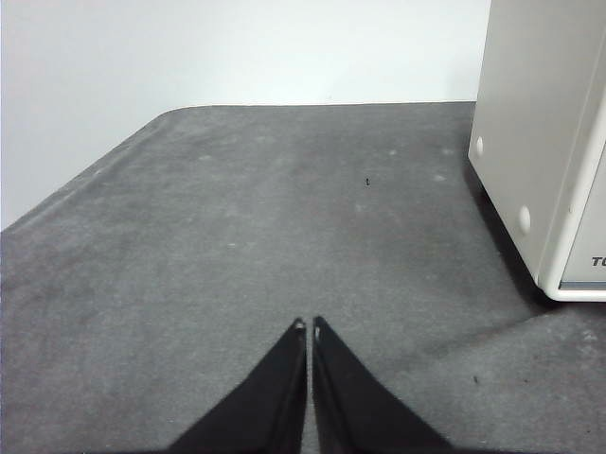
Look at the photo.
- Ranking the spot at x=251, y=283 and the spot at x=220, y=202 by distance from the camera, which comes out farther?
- The spot at x=220, y=202
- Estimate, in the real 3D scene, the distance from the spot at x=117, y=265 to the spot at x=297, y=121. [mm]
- 378 millimetres
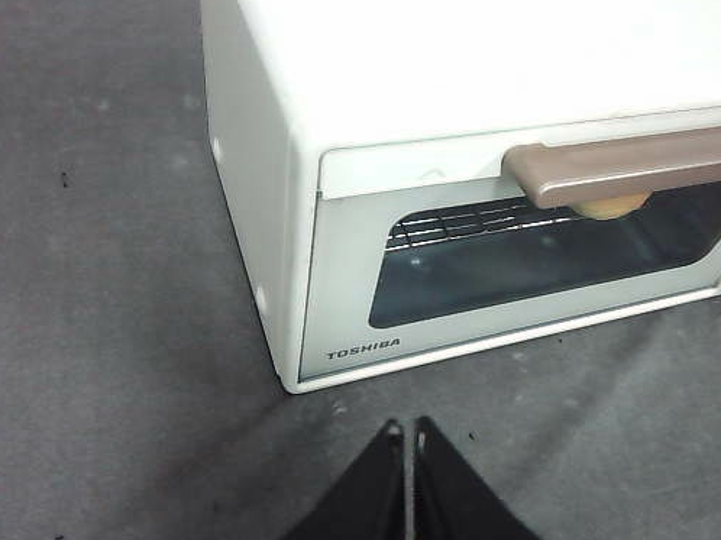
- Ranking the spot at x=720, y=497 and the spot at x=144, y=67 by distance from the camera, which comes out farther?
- The spot at x=144, y=67
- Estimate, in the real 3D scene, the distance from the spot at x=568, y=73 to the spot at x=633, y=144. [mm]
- 39 millimetres
